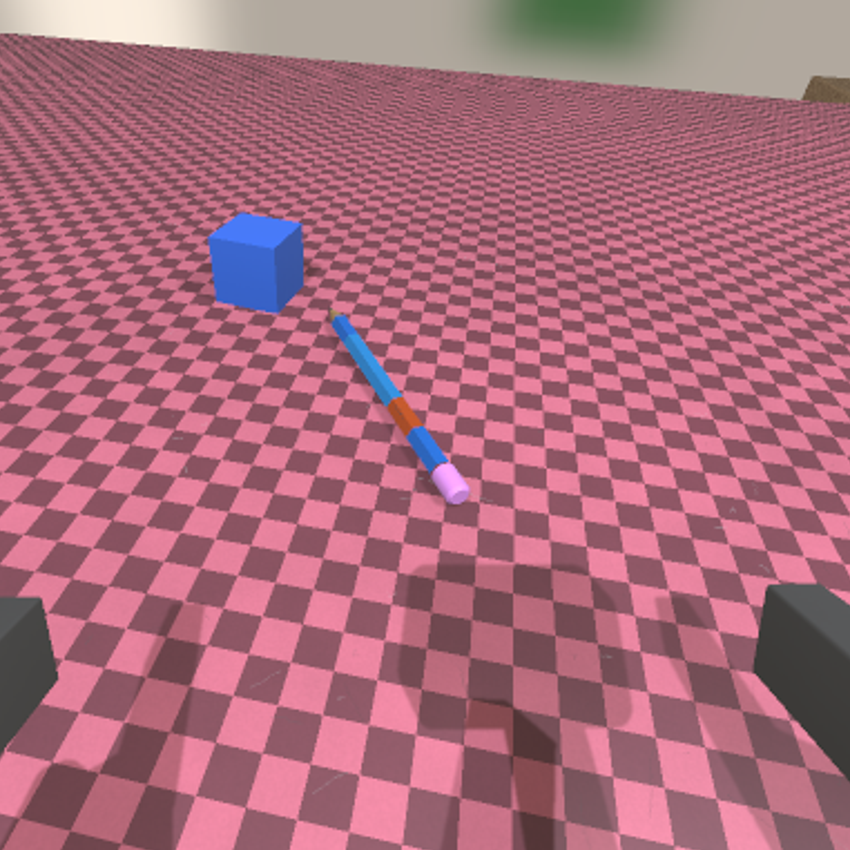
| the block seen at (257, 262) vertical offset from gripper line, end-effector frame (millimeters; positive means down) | -48 |
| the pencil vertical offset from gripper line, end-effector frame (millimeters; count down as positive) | -5 |
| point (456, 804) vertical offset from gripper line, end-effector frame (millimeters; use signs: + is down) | +43 |
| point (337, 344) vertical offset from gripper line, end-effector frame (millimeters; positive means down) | -19 |
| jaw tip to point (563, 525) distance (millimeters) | 89 |
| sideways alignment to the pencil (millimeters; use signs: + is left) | -3 |
